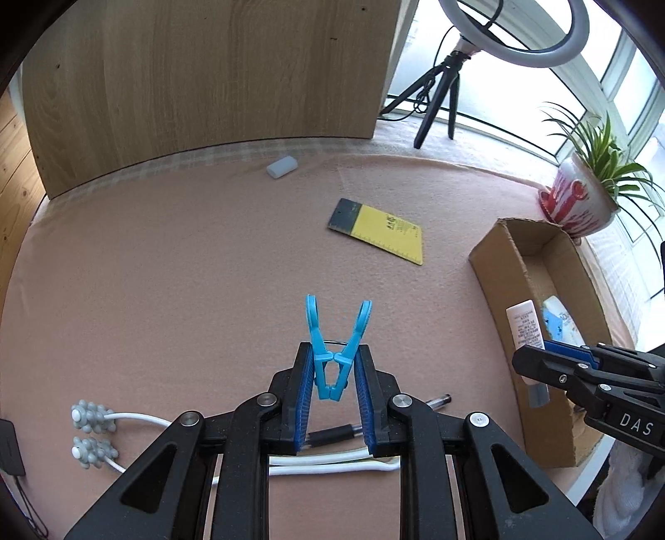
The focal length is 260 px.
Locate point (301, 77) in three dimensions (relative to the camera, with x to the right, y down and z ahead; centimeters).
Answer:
(-4.1, -26.5, 25.2)

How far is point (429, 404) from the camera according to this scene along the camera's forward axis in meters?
0.177

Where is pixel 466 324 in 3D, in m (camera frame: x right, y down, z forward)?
(0.130, 0.042, 0.223)

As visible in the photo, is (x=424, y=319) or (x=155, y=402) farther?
(x=424, y=319)

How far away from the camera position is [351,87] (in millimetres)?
279

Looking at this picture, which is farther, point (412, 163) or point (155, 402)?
point (412, 163)

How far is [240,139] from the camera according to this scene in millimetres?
298

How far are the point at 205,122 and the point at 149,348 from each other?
284mm

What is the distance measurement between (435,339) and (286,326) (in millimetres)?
128

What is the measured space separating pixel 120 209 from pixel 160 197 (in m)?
0.059

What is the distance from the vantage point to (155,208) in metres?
0.225

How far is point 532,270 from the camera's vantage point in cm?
27.7

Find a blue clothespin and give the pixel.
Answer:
(335, 345)

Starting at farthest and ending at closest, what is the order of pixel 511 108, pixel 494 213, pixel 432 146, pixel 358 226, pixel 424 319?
1. pixel 511 108
2. pixel 432 146
3. pixel 494 213
4. pixel 358 226
5. pixel 424 319

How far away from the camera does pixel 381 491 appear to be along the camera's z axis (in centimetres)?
14.1

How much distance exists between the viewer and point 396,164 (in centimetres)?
32.4

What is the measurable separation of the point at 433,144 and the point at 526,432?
1.541 feet

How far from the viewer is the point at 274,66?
22.9cm
